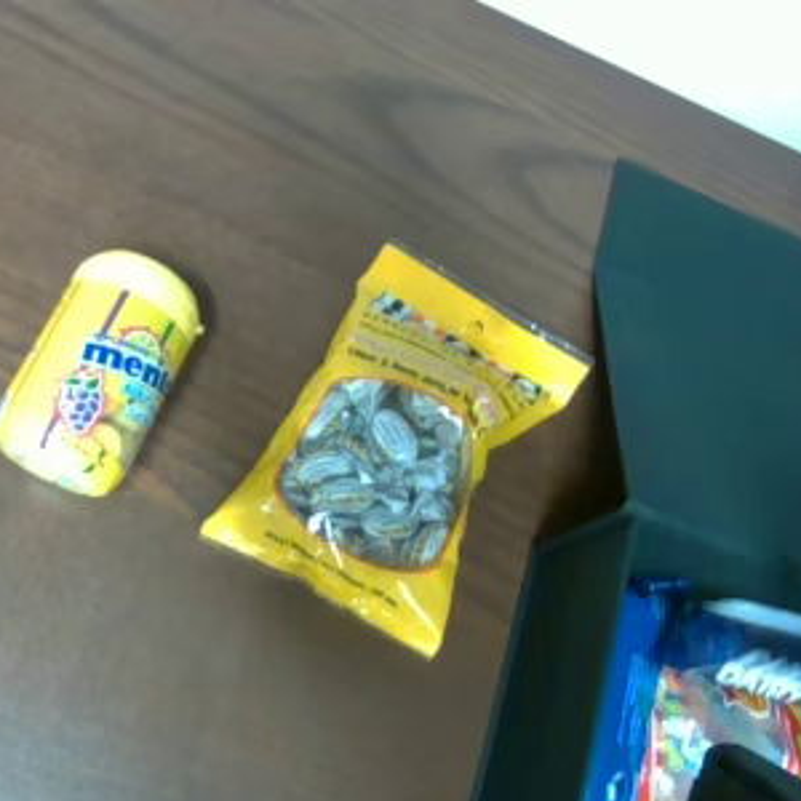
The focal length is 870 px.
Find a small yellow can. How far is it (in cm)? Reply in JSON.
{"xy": [94, 377], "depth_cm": 33.4}
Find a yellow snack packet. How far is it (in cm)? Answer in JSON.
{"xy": [444, 375], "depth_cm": 38.7}
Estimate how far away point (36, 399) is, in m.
0.331
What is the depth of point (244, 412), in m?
0.404
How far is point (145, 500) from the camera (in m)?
0.384
